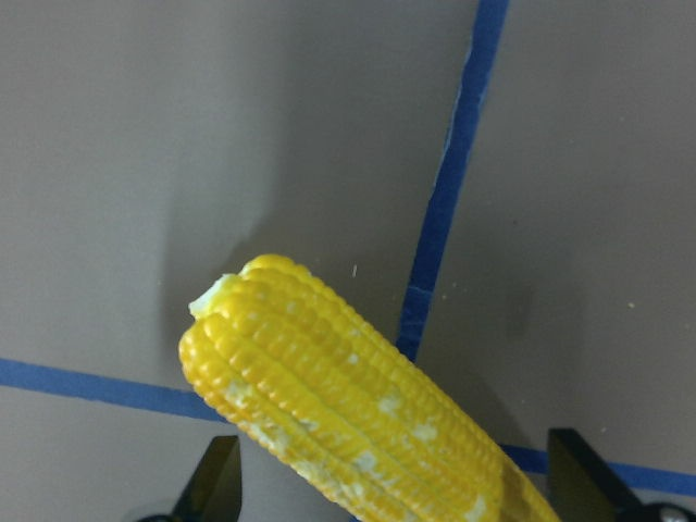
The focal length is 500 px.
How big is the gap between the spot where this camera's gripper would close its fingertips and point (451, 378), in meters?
0.047

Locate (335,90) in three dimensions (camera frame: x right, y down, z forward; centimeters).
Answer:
(-0.5, -5.9, 17.4)

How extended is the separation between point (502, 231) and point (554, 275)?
0.027 metres

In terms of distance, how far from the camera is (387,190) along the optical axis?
0.596 feet

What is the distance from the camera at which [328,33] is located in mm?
170

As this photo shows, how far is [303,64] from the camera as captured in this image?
0.562 ft

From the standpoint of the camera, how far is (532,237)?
189 millimetres

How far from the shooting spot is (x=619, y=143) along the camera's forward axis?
0.608 ft

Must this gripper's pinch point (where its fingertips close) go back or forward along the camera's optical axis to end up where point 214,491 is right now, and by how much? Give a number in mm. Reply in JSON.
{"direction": "back", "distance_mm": 41}

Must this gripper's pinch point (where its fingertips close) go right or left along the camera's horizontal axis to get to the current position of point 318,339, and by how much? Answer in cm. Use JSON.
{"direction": "left", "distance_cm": 2.2}

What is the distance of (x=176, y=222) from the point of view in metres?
0.178

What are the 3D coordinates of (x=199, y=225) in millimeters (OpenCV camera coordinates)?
(-54, -13, 179)

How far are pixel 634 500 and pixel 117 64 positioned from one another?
191 millimetres

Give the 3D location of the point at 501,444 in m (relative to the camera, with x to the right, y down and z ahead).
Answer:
(0.061, 0.073, 0.204)

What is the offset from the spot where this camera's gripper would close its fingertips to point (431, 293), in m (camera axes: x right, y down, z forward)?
(0.018, -0.046, 0.030)

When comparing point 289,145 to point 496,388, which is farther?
point 496,388

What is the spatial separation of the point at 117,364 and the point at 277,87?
0.379 ft

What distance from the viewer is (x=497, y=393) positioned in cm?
20.0

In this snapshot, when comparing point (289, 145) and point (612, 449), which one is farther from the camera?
point (612, 449)

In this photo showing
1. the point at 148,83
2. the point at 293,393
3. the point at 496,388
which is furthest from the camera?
the point at 496,388

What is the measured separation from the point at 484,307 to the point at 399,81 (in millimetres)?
89

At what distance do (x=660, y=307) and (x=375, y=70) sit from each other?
0.144 m

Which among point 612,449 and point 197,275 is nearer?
point 197,275

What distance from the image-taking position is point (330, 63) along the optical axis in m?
0.172

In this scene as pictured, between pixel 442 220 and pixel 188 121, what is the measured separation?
0.095 metres

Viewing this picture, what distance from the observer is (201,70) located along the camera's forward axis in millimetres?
169

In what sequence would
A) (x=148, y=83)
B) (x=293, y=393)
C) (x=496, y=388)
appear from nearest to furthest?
(x=293, y=393)
(x=148, y=83)
(x=496, y=388)
